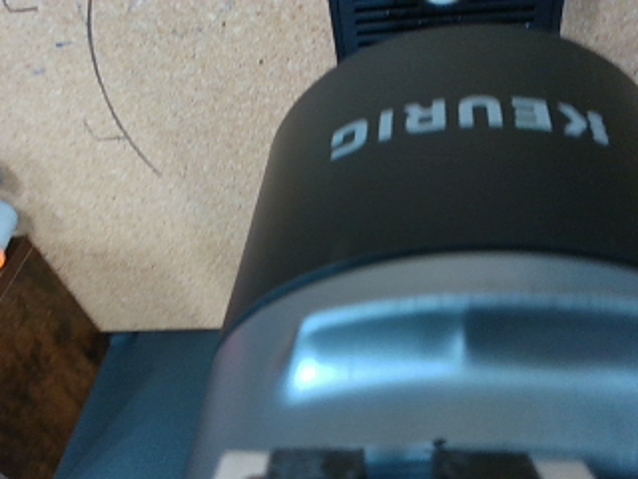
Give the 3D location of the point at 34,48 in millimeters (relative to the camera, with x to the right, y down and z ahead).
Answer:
(-189, -121, 393)

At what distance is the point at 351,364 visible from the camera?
89 millimetres

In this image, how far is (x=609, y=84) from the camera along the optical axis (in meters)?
0.139

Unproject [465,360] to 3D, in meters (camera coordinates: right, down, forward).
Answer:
(0.019, 0.017, 0.084)

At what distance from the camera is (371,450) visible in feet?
0.272

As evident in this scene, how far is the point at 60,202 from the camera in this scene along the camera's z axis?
49.3 cm

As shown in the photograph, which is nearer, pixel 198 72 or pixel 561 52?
pixel 561 52

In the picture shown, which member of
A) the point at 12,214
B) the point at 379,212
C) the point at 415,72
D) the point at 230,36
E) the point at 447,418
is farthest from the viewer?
the point at 12,214

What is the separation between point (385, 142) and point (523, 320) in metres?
0.051

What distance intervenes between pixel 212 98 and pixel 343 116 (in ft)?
0.943

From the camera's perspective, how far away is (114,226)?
0.507 meters

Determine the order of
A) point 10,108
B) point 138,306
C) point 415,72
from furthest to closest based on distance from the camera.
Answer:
1. point 138,306
2. point 10,108
3. point 415,72

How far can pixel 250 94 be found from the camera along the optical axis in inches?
15.78

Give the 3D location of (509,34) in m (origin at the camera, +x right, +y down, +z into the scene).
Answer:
(0.042, -0.048, 0.144)

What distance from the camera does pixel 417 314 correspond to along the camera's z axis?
0.290 ft

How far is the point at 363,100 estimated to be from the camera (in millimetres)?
139

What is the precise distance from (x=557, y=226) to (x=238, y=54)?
1.042 ft

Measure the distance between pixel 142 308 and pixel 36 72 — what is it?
253 millimetres

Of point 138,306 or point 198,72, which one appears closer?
point 198,72

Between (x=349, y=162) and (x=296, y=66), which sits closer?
(x=349, y=162)

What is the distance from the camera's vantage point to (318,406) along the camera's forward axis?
8.9 cm

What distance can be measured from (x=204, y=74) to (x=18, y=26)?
4.61 inches

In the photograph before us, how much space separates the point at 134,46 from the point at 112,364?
343 millimetres
